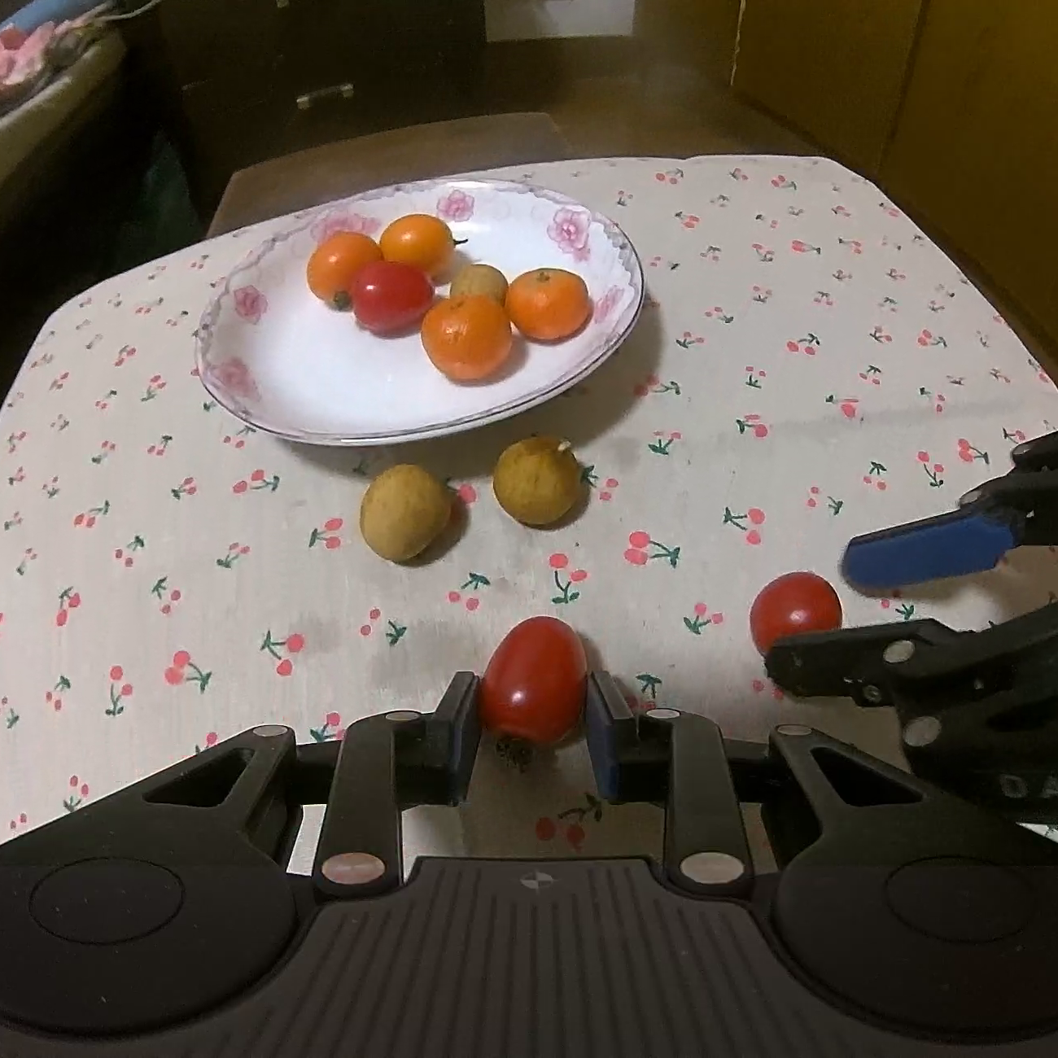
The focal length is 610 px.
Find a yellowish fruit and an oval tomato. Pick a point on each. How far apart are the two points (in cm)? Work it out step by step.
Yellowish fruit: pixel (404, 504), depth ~ 18.0 cm
Oval tomato: pixel (531, 688), depth ~ 14.4 cm
Gap across the image ~ 6.1 cm
Depth gap = 18.0 - 14.4 = 3.6 cm
Total distance = sqrt(gap across the image**2 + depth gap**2) = sqrt(6.1**2 + 3.6**2) = 7.1 cm
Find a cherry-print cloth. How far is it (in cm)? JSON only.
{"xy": [160, 578], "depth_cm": 19.2}
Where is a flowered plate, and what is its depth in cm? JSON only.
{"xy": [286, 361], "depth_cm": 23.5}
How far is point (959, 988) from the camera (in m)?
0.034
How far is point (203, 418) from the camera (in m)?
0.234
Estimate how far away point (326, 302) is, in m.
0.256
